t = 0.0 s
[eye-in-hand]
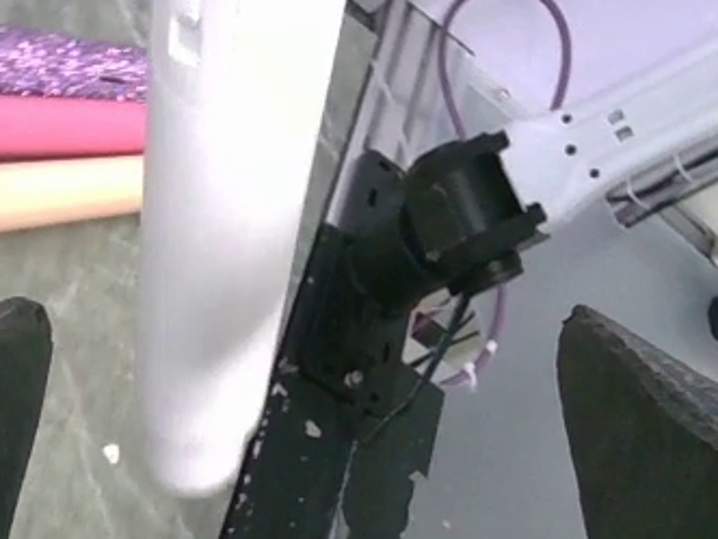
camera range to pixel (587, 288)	0.818 m
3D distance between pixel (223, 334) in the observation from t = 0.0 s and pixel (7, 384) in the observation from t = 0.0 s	0.063 m
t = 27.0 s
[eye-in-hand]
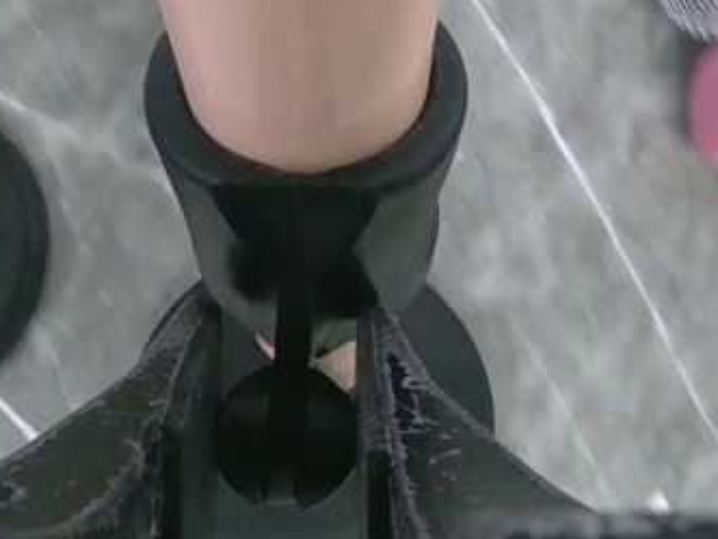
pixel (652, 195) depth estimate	0.312 m
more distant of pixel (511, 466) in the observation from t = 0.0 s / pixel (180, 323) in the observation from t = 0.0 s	pixel (511, 466) in the observation from t = 0.0 s
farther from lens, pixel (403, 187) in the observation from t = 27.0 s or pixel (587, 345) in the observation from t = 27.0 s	pixel (587, 345) in the observation from t = 27.0 s
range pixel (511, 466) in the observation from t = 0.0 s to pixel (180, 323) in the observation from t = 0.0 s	0.513 m
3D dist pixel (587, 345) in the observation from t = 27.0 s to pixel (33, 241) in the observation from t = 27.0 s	0.183 m
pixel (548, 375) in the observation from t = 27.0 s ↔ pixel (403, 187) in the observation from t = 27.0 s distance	0.198 m
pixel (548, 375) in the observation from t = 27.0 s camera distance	0.305 m
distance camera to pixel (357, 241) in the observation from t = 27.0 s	0.127 m
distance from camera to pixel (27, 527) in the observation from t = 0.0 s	0.444 m
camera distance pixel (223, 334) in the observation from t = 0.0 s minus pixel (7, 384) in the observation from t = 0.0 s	0.059 m
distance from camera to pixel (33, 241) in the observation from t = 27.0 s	0.303 m
